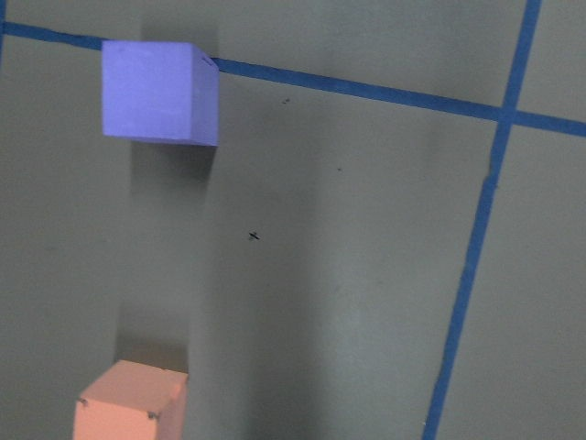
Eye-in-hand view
Prompt: depth from camera for the point at (220, 25)
[meters] Number only.
Response: 0.320

Prompt: Could you tell me how far apart the point at (369, 264) and the point at (220, 25) really are? [meters] Number only.
Response: 0.214

Prompt: What's the distance from my viewpoint to the point at (287, 141)? [meters] Number only.
Response: 0.323

Prompt: depth from camera for the point at (515, 16)
[meters] Number only.
Response: 0.297

